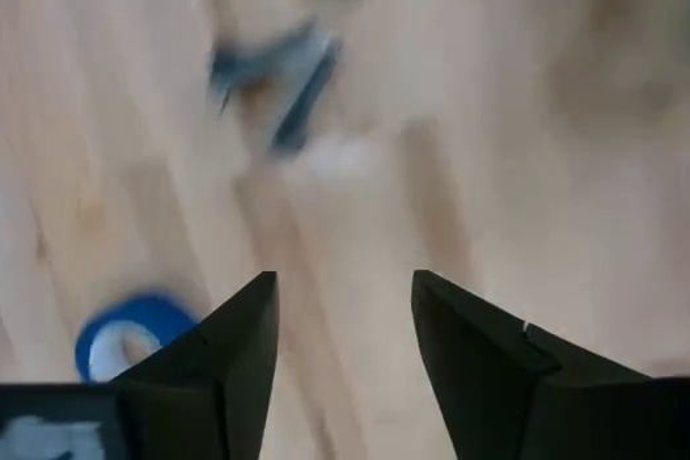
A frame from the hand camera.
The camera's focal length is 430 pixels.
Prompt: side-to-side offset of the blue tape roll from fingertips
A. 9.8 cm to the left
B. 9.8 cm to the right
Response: A

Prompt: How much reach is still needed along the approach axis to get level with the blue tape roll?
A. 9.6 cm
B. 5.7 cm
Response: A

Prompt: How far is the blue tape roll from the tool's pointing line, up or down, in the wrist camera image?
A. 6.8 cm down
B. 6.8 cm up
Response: A

